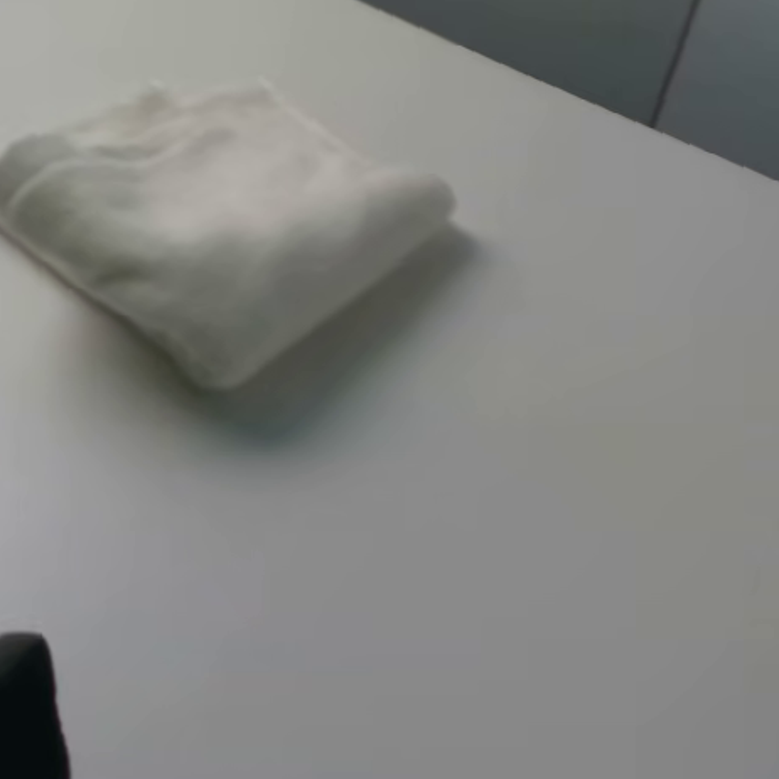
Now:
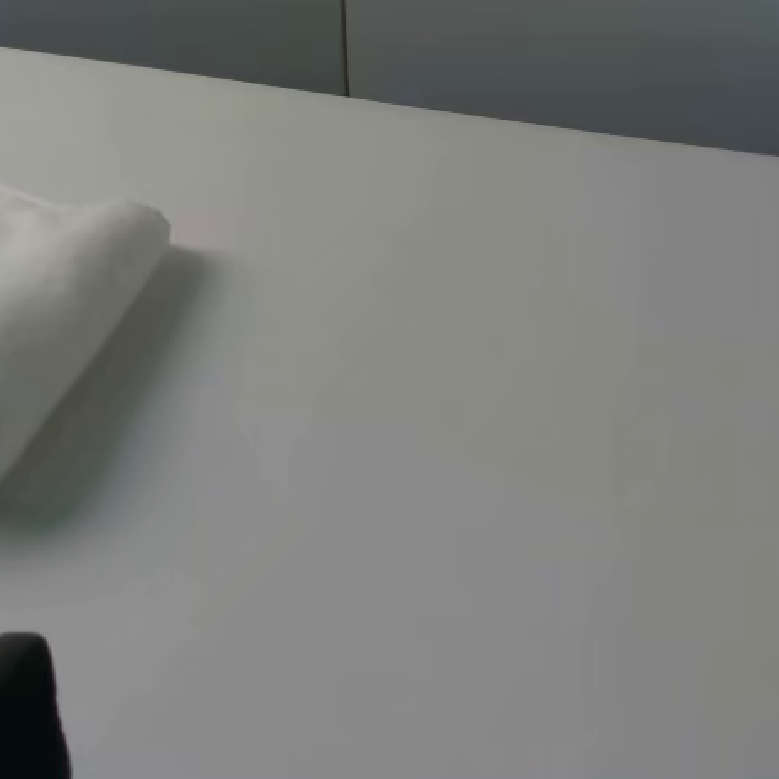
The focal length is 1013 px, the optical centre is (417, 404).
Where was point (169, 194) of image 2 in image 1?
[461, 176]
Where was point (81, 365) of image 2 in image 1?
[338, 306]
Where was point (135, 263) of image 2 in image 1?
[413, 230]
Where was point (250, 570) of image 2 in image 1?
[427, 543]
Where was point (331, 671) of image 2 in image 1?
[473, 664]
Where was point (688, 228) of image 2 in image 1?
out of view
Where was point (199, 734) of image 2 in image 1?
[337, 673]
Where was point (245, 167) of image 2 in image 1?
[538, 171]
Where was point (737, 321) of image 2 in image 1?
out of view
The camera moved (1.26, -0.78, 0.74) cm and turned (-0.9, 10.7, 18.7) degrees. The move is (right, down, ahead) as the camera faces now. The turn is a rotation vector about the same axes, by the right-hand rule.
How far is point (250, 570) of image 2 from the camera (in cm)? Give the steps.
Match in image 1: (427, 543)
Lens distortion: small
With the camera's turn undone = (427, 543) rotated by (0.9, -10.7, -18.7) degrees = (282, 549)
Disparity in x = 282 - 250 = 32 px
Pixels from centre = 282 - 417 = -135 px
Depth = (focal length * move right - pixels from centre * move ahead) / disparity = (1013 * 1.26 - (-135) * 0.74) / 32 = (1276.38 - (-99.9)) / 32 = 1376.28 / 32 = 43.0 cm
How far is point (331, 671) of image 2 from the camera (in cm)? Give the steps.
Match in image 1: (473, 664)
Lens distortion: small
With the camera's turn undone = (473, 664) rotated by (0.9, -10.7, -18.7) degrees = (364, 646)
Disparity in x = 364 - 331 = 33 px
Pixels from centre = 364 - 417 = -53 px
Depth = (focal length * move right - pixels from centre * move ahead) / disparity = (1013 * 1.26 - (-53) * 0.74) / 33 = (1276.38 - (-39.22)) / 33 = 1315.6 / 33 = 39.9 cm
